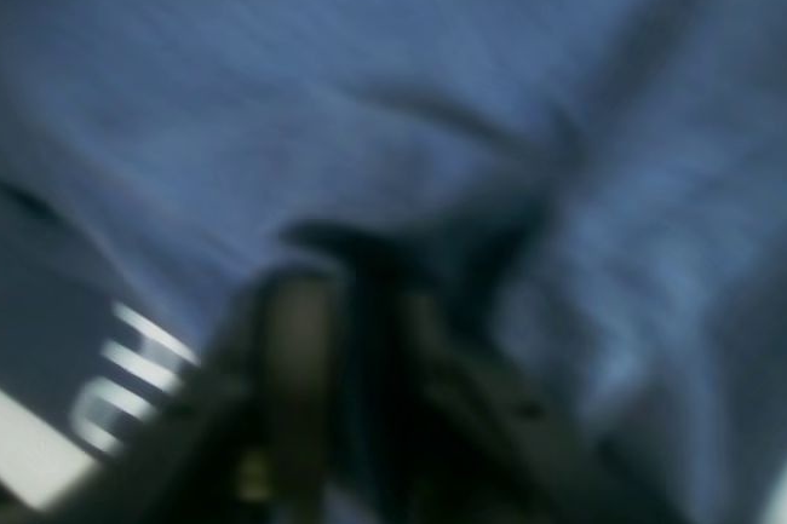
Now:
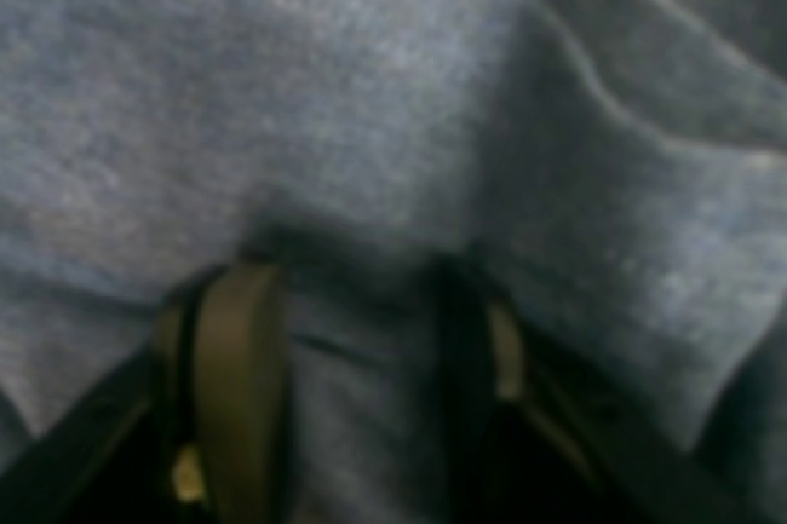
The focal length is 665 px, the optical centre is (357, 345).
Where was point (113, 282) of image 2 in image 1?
[383, 67]
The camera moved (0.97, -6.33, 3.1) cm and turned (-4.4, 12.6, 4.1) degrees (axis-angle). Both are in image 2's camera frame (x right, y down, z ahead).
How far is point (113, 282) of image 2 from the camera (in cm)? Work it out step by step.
In image 1: (383, 67)
Lens distortion: small
Corrected for the turn = (383, 67) rotated by (4.4, -12.6, -4.1) degrees = (210, 3)
Parallax in y = 3 - 282 = -279 px
Pixels from centre = 3 - 345 = -342 px
Depth = (focal length * move down - pixels from centre * move ahead) / parallax = (665 * (-6.33) - (-342) * 3.1) / (-279) = (-4209.45 - (-1060.2)) / (-279) = -3149.25 / (-279) = 11.3 cm
